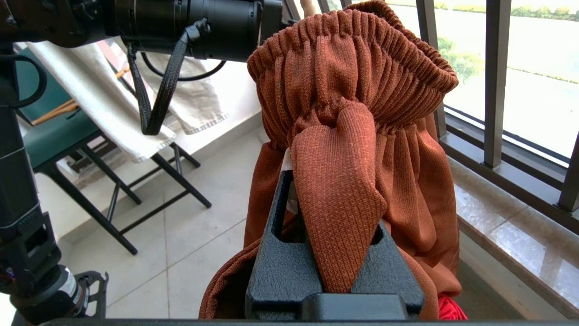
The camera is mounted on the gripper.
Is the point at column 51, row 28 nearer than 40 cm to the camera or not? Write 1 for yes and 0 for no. 1
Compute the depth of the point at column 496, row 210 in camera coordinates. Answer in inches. The camera is 21 in from the point at column 496, row 210.
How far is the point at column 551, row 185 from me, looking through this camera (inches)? Somewhere near 19 in.
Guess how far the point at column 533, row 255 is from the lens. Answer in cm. About 46 cm.
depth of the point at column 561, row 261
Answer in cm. 44 cm or so.
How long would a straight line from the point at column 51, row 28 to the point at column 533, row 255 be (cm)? Somewhere around 67 cm.
